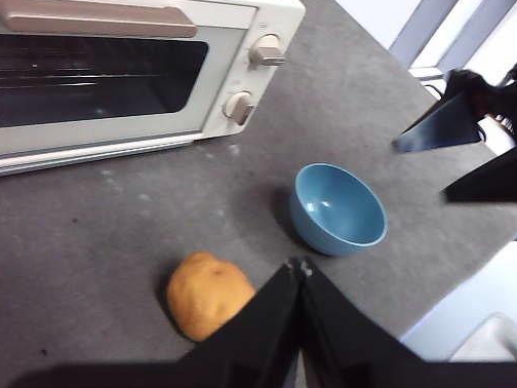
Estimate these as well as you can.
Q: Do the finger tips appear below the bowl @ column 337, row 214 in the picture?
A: yes
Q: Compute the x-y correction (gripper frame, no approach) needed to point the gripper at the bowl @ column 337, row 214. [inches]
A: 1.8 inches to the right, then 6.7 inches down
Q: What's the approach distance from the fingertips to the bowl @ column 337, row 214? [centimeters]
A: 41.3 centimeters
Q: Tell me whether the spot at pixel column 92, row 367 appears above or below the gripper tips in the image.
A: below
